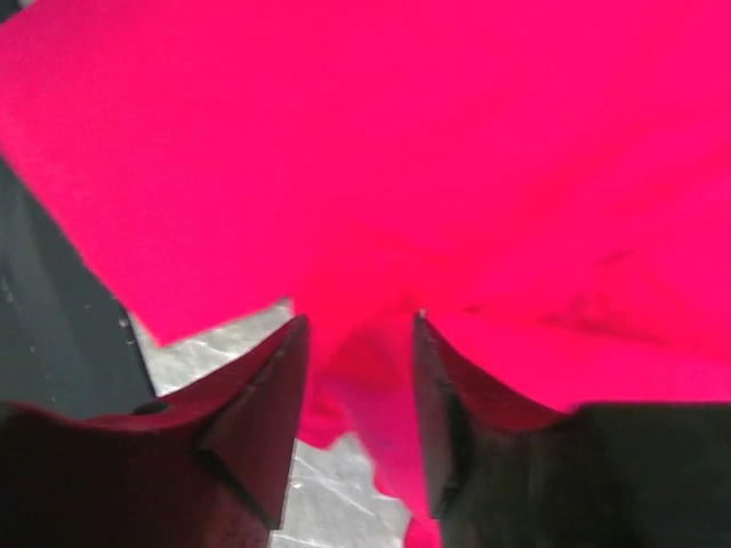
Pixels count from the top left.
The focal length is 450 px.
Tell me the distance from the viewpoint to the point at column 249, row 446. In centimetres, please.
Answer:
About 8.0 cm
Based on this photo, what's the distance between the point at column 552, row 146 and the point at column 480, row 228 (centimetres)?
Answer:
About 5.3 cm
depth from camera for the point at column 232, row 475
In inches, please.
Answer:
About 2.8 in
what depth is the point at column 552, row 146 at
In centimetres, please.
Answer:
About 21.9 cm
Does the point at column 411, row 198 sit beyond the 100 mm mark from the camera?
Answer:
Yes
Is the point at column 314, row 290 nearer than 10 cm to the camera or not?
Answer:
No
